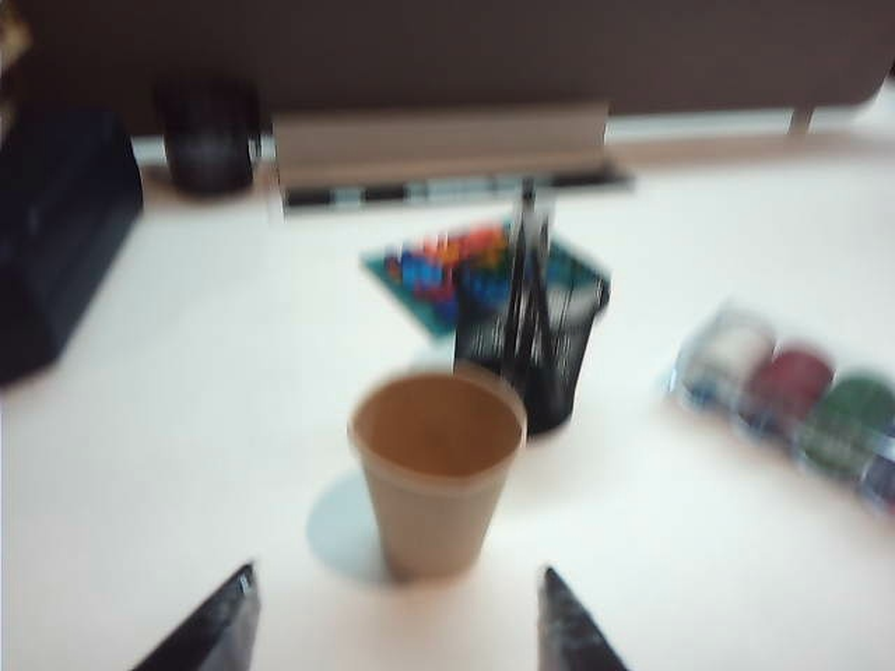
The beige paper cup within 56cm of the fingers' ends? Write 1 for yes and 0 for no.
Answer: 1
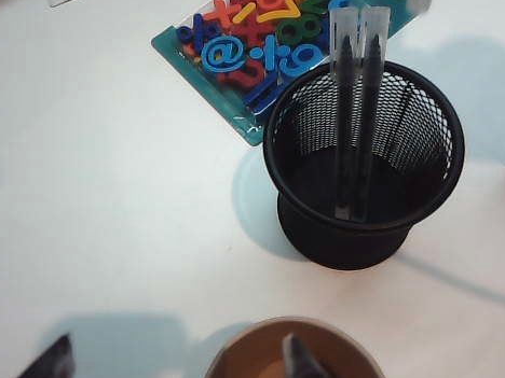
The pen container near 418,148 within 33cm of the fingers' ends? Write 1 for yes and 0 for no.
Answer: 1
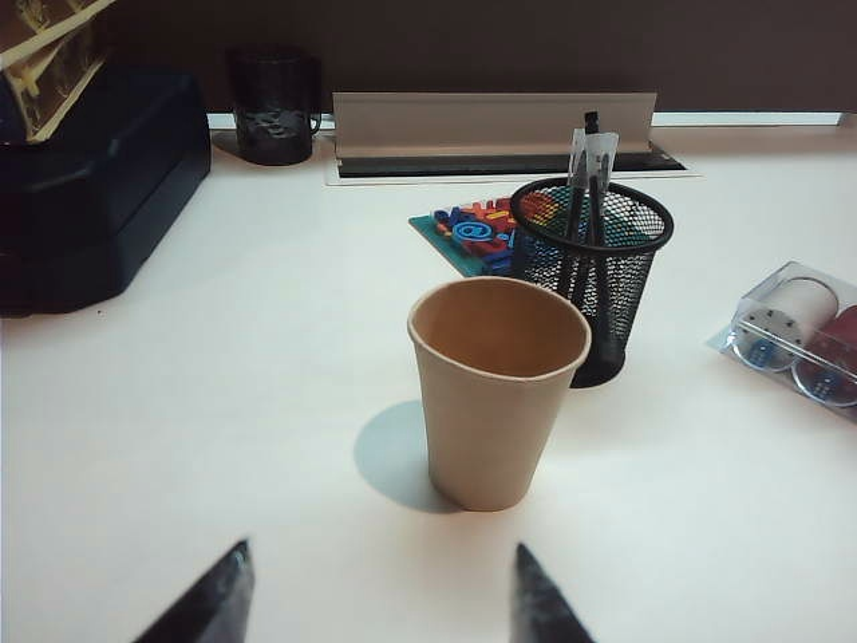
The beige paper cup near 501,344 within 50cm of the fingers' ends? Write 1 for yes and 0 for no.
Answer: 1
